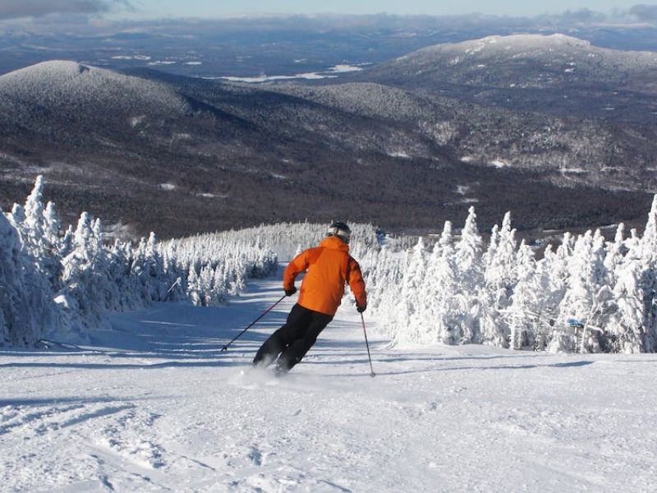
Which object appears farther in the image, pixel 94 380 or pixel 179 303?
pixel 179 303

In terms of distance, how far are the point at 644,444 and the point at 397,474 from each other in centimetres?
259

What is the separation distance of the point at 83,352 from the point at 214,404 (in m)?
7.95

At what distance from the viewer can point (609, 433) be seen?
729 cm

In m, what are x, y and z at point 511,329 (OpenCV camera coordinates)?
(7.61, 3.47, 32.69)

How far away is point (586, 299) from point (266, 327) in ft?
80.1

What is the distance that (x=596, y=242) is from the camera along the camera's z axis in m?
33.9

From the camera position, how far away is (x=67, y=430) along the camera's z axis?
6.21 m

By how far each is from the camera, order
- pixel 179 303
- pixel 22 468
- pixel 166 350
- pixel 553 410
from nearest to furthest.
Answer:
pixel 22 468 → pixel 553 410 → pixel 166 350 → pixel 179 303

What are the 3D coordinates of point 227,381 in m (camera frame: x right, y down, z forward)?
(-1.25, 1.68, 9.79)

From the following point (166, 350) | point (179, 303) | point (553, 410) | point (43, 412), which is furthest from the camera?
point (179, 303)

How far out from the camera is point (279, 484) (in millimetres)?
5133

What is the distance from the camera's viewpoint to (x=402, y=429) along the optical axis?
7141 millimetres

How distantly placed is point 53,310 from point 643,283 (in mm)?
23551

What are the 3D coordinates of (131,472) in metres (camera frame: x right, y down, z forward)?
(-1.31, 1.50, 5.22)

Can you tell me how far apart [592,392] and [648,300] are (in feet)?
82.8

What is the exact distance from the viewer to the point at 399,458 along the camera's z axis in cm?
606

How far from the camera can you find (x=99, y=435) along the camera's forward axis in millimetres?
6109

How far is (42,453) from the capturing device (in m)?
5.52

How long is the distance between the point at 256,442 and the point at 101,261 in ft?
90.3

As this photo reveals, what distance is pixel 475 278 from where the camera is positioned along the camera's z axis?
3250 centimetres

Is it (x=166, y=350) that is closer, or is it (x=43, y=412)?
(x=43, y=412)

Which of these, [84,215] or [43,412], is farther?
[84,215]
